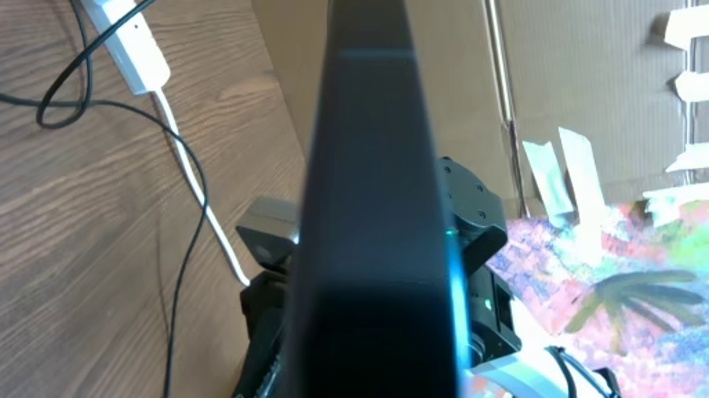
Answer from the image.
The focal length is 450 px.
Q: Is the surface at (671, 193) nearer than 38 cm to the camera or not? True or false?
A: false
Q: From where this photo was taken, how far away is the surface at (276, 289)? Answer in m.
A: 0.272 m
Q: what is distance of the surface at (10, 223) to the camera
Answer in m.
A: 0.364 m
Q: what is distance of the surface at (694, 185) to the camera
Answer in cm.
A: 88.3 cm
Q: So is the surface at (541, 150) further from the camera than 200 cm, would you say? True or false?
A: false
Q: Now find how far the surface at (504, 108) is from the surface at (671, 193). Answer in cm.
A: 37.3 cm
